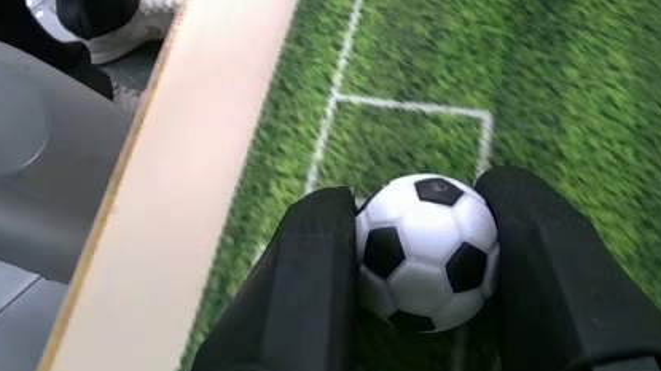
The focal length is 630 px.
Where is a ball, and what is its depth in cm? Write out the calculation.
Pixel: (426, 228)
Endpoints: (427, 174), (427, 331)
Span in the image = 331 - 174 = 157 px
Physical span: about 2.1 cm
Depth = focal length * physical span / span in the image = 630 * 2.1 / 157 = 8.4 cm
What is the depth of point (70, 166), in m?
0.323
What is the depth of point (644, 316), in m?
0.064
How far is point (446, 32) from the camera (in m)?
0.121
